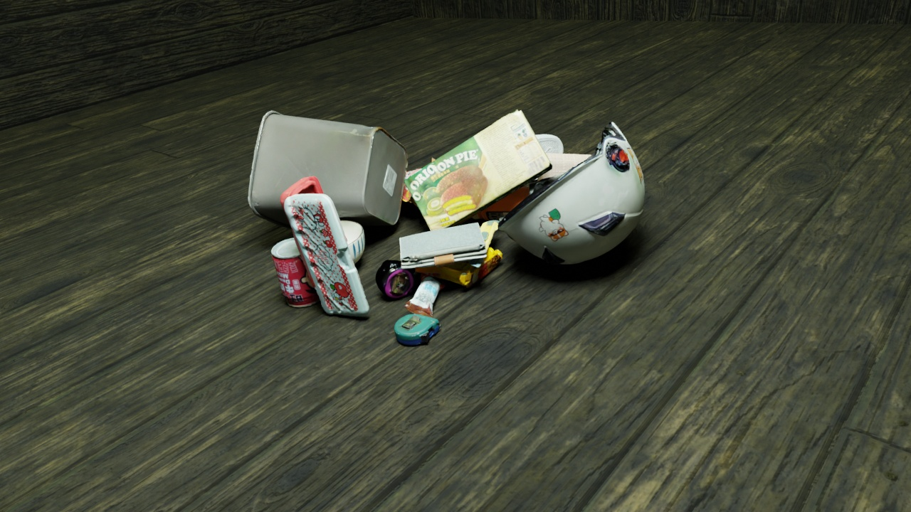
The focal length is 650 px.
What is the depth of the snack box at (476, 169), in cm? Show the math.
Edges: (403, 200), (530, 126)
Actual size parallel to the image plane ≈ 25.9 cm
Size in pixels = √((530 − 403)² + (200 − 126)²) = 147 px
Depth = focal length × actual size ÷ size in pixels = 650 × 25.9 ÷ 147 = 114.5 cm
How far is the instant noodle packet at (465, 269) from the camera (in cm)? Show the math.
Edges: (420, 274), (501, 251)
Actual size parallel to the image plane ≈ 13.6 cm
Size in pixels = √((501 − 420)² + (274 − 251)²) = 84 px
Depth = focal length × actual size ÷ size in pixels = 650 × 13.6 ÷ 84 = 105.2 cm
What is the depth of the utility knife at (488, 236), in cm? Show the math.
Edges: (487, 220), (479, 266)
Actual size parallel to the image plane ≈ 7.5 cm
Size in pixels = √((487 − 479)² + (266 − 220)²) = 47 px
Depth = focal length × actual size ÷ size in pixels = 650 × 7.5 ÷ 47 = 103.7 cm
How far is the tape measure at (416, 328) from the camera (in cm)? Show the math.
Edges: (393, 329), (439, 329)
Actual size parallel to the image plane ≈ 6.4 cm
Size in pixels = 439 − 393 = 46 px
Depth = focal length × actual size ÷ size in pixels = 650 × 6.4 ÷ 46 = 90.4 cm
